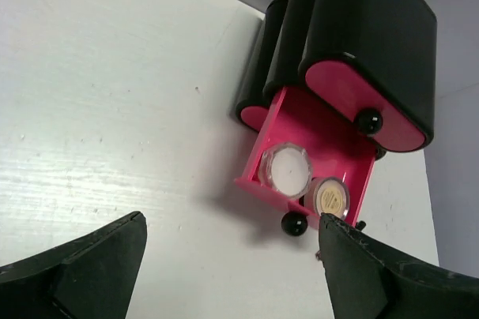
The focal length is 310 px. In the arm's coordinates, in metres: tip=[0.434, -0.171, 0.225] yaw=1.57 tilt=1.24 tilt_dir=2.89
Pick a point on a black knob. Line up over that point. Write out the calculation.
Black knob: at (294, 223)
Going straight down, the gripper lands at: (116, 245)
Error right in the image ≈ 0.167 m
Error up in the image ≈ 0.029 m
Image right, in the arm's axes = (cos(yaw), sin(yaw)) = (cos(1.57), sin(1.57)) = (0.001, 1.000)
Image up, in the arm's axes = (-sin(yaw), cos(yaw)) = (-1.000, 0.001)
Move = error right × image right + error up × image up = 0.167 × (0.001, 1.000) + 0.029 × (-1.000, 0.001) = (-0.029, 0.167) m
Target = tip + move = (0.434, -0.171) + (-0.029, 0.167) = (0.405, -0.004) m
Length of the move = √((-0.029)² + 0.167²) = 0.169 m
Already lined up (within 0.02 m)? 0.169 ≥ 0.02, so no
